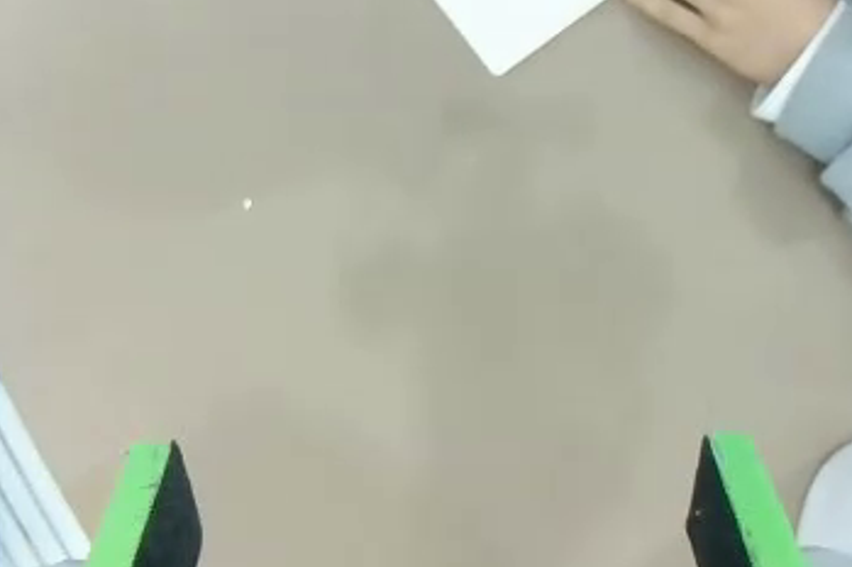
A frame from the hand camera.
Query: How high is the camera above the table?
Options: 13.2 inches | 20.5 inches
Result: 20.5 inches
